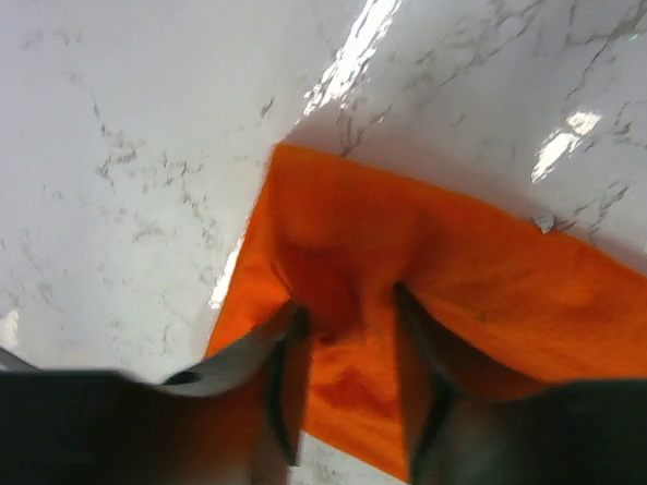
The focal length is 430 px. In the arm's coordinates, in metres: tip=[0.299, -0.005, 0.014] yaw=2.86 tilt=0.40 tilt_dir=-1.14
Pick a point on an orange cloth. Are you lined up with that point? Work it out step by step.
Orange cloth: pixel (340, 229)
Going straight down, the gripper lands at: (351, 297)
Offset right in the picture ≈ -0.003 m
Offset up in the picture ≈ 0.027 m
Picture right, in the arm's axes = (cos(yaw), sin(yaw)) = (cos(2.86), sin(2.86)) = (-0.961, 0.278)
Picture up, in the arm's axes = (-sin(yaw), cos(yaw)) = (-0.278, -0.961)
Move = offset right · picture right + offset up · picture up = -0.003 · (-0.961, 0.278) + 0.027 · (-0.278, -0.961) = (-0.005, -0.027) m
Goal = tip + move = (0.299, -0.005) + (-0.005, -0.027) = (0.294, -0.032) m
Distance to move = √((-0.005)² + (-0.027)²) = 0.027 m
Lined up (within 0.02 m)? 0.027 ≥ 0.02, so no
